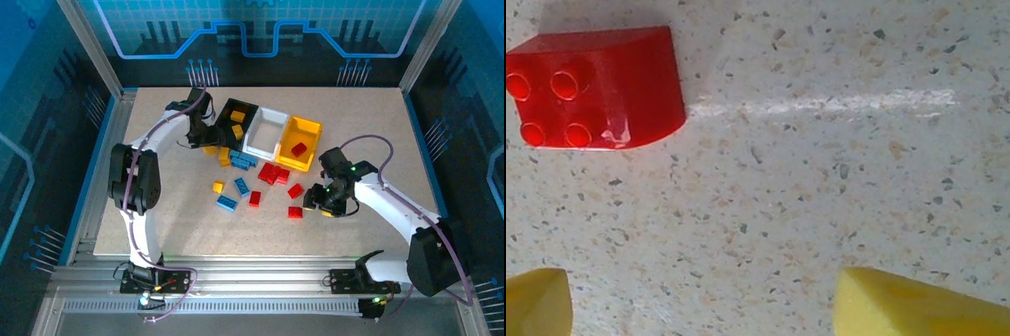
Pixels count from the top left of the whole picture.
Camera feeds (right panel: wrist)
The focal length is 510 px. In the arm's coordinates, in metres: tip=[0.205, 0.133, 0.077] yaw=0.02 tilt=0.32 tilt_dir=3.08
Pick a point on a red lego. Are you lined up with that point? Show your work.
Red lego: pixel (594, 90)
Where the gripper would land: (772, 125)
Offset right in the image ≈ -0.048 m
Offset up in the image ≈ 0.014 m
Image right, in the arm's axes = (cos(yaw), sin(yaw)) = (cos(0.02), sin(0.02)) = (1.000, 0.020)
Image up, in the arm's axes = (-sin(yaw), cos(yaw)) = (-0.020, 1.000)
Move = offset right × image right + offset up × image up = -0.048 × (1.000, 0.020) + 0.014 × (-0.020, 1.000) = (-0.048, 0.013) m
Target = tip + move = (0.205, 0.133) + (-0.048, 0.013) = (0.157, 0.146) m
Length of the move = √((-0.048)² + 0.013²) = 0.050 m
Lined up (within 0.02 m)? 0.050 ≥ 0.02, so no
